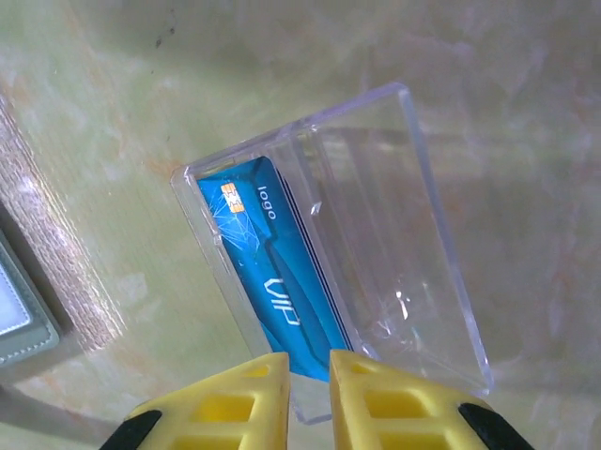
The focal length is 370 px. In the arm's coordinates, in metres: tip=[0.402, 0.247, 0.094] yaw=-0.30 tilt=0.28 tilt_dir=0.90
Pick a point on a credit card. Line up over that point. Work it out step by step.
Credit card: at (249, 199)
Going straight down, the gripper lands at: (298, 312)
Gap right in the image ≈ -0.014 m
Gap up in the image ≈ 0.040 m
Image right, in the arm's axes = (cos(yaw), sin(yaw)) = (cos(-0.30), sin(-0.30)) = (0.955, -0.296)
Image up, in the arm's axes = (-sin(yaw), cos(yaw)) = (0.296, 0.955)
Move = gap right × image right + gap up × image up = -0.014 × (0.955, -0.296) + 0.040 × (0.296, 0.955) = (-0.002, 0.042) m
Target = tip + move = (0.402, 0.247) + (-0.002, 0.042) = (0.400, 0.289) m
Length of the move = √((-0.002)² + 0.042²) = 0.042 m
Lined up before the move (within 0.02 m)? 0.042 ≥ 0.02, so no
